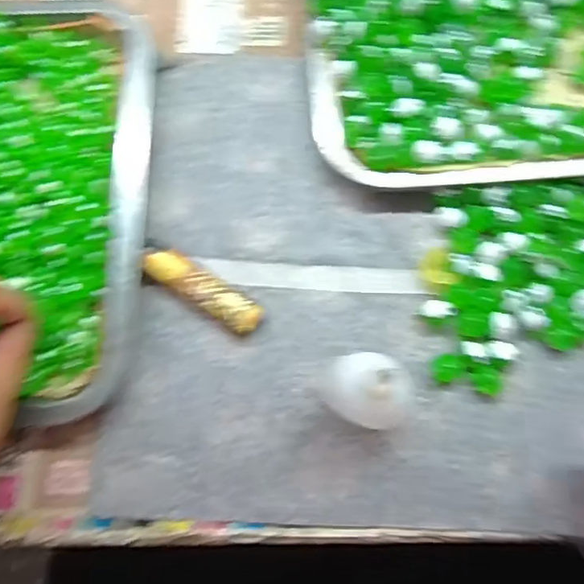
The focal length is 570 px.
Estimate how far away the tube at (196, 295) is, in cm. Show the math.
Edge pixels: (143, 252), (258, 327)
Real size ≈ 7.8 cm
Size in pixels = √((258 - 143)² + (327 - 252)²) = 137 px
Depth = focal length · real size / size in pixels = 570 · 7.8 / 137 = 32.5 cm
